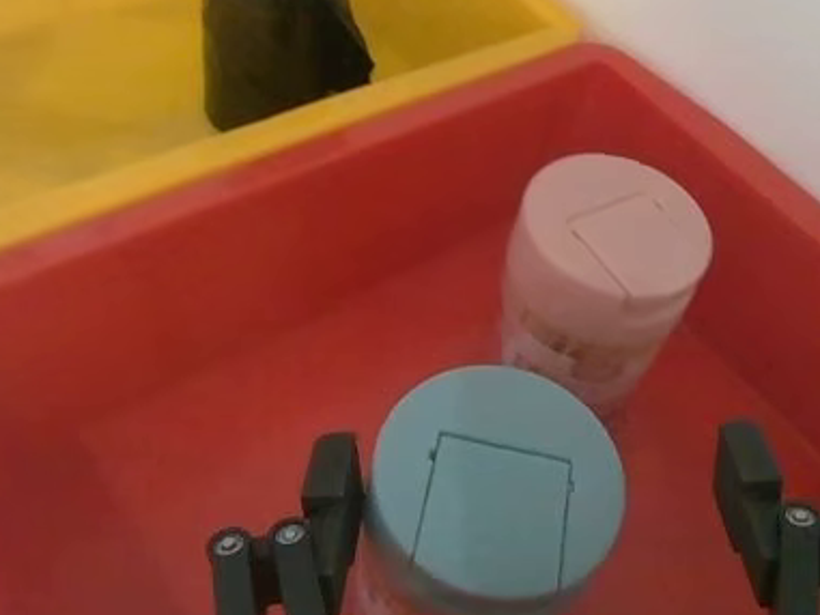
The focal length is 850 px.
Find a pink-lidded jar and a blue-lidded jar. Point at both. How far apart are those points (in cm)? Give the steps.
Pink-lidded jar: at (608, 272), depth ≈ 19.9 cm
Blue-lidded jar: at (498, 495), depth ≈ 14.6 cm
Difference in the image plane ≈ 4.6 cm
Depth difference = 19.9 − 14.6 = 5.3 cm
Total distance = √(difference in the image plane² + depth difference²) = √(4.6² + 5.3²) = 7.0 cm
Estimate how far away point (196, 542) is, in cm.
21.8
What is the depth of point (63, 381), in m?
0.212
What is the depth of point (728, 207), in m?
0.260
